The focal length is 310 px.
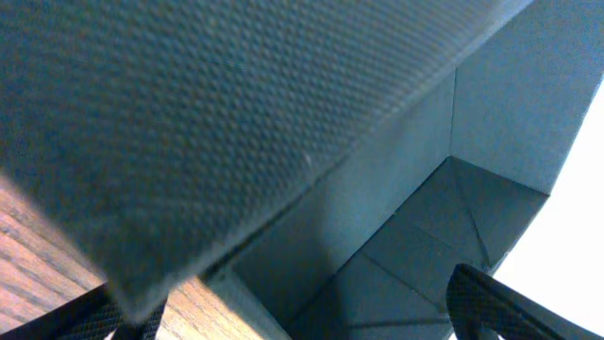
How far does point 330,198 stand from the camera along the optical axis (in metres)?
0.182

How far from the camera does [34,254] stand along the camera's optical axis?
92 mm

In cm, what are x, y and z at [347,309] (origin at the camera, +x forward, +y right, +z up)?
(20.4, 2.9, -9.2)

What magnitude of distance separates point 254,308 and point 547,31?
0.231m

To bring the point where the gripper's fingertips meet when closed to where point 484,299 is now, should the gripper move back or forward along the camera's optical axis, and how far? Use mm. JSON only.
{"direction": "back", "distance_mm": 20}

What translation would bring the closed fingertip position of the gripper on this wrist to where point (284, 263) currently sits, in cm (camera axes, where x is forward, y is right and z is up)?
(8.3, -1.1, -2.0)

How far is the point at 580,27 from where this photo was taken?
6.49 inches

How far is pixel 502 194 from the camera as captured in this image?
0.232m

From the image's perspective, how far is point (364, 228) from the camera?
22.5 centimetres

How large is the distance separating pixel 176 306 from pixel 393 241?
15.4 cm

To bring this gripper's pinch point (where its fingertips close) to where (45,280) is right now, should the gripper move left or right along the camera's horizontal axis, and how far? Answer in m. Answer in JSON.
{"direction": "left", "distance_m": 0.082}

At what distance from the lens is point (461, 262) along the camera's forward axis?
204mm

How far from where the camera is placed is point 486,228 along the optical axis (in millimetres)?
216

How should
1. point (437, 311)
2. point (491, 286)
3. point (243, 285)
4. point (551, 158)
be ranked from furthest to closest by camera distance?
point (551, 158) → point (437, 311) → point (243, 285) → point (491, 286)

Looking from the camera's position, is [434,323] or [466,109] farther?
[466,109]

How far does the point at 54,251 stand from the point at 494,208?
0.255m

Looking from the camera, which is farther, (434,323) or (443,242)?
(443,242)

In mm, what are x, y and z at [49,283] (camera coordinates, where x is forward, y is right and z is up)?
(98, -83, -37)

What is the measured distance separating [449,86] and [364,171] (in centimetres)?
9.6

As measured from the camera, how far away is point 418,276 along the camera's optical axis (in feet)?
0.672

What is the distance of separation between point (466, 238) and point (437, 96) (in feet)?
0.334

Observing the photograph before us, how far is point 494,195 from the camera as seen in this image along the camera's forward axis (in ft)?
0.763

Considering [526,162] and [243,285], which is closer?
[243,285]

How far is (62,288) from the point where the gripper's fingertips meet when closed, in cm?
8.0

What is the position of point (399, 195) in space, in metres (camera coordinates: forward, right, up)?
(0.241, 0.075, -0.020)

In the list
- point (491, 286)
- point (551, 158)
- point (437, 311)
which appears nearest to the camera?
point (491, 286)
